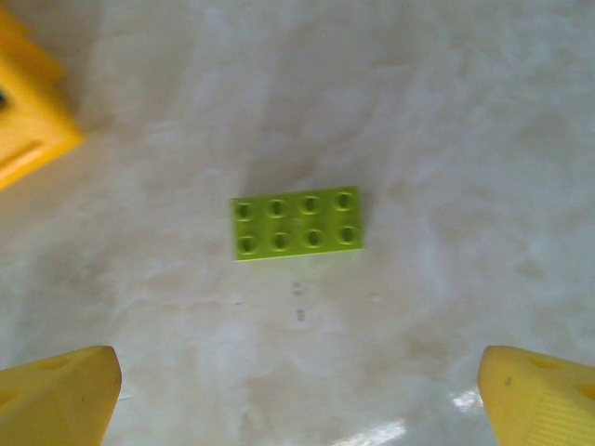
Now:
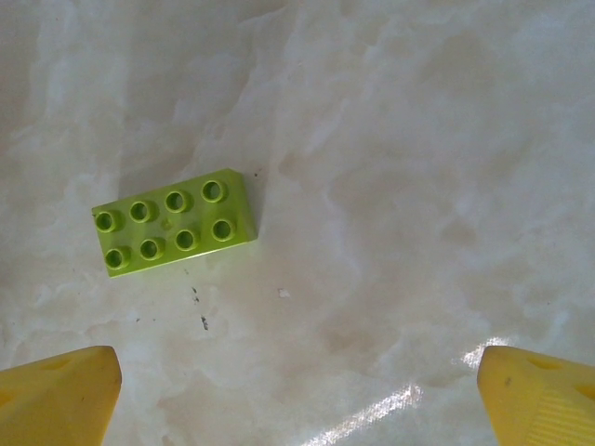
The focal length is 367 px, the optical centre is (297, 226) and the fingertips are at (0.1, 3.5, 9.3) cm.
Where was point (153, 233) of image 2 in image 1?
[284, 228]
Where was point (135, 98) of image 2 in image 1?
[272, 113]
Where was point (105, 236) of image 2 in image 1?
[239, 224]
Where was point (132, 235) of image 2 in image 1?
[264, 227]
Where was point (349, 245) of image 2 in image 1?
[438, 266]
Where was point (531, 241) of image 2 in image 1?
[590, 284]
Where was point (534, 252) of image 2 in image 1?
[592, 293]
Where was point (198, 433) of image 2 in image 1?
[277, 413]
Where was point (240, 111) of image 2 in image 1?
[361, 139]
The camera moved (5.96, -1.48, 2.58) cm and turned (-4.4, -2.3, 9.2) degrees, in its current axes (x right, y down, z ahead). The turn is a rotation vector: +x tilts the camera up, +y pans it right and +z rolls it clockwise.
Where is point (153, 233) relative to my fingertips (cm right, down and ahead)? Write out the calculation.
In image 1: (284, 228)
Lens distortion: small
Corrected for the turn = (284, 228) rotated by (4.4, 2.3, -9.2) degrees = (297, 201)
Shift in x = 297 - 153 = 144 px
Pixels from centre = 297 - 297 = 0 px
Depth = (focal length * move right - pixels from centre * move ahead) / shift = (367 * 5.96 - 0 * 2.58) / 144 = (2187.32 - 0) / 144 = 2187.32 / 144 = 15.2 cm
Right of the camera = (x - centre x) * depth / focal length = (153 - 297) * 15.2 / 367 = -6.0 cm
Down from the camera = (y - centre y) * depth / focal length = (233 - 226) * 15.2 / 367 = 0.3 cm
From the fingertips = (right, down, depth) - fingertips = (-6.0, 0.3, 15.2) - (0.1, 3.5, 9.3) = (-6.1, -3.2, 5.9) cm
Between the fingers? no
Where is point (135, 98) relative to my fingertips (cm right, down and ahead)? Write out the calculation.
In image 1: (272, 113)
Lens distortion: small
Corrected for the turn = (272, 113) rotated by (4.4, 2.3, -9.2) degrees = (266, 86)
Shift in x = 266 - 135 = 131 px
Pixels from centre = 266 - 297 = -31 px
Depth = (focal length * move right - pixels from centre * move ahead) / shift = (367 * 5.96 - (-31) * 2.58) / 131 = (2187.32 - (-79.98)) / 131 = 2267.3 / 131 = 17.3 cm
Right of the camera = (x - centre x) * depth / focal length = (135 - 297) * 17.3 / 367 = -7.6 cm
Down from the camera = (y - centre y) * depth / focal length = (98 - 226) * 17.3 / 367 = -6.0 cm
From the fingertips = (right, down, depth) - fingertips = (-7.6, -6.0, 17.3) - (0.1, 3.5, 9.3) = (-7.7, -9.5, 8.0) cm
Between the fingers? no
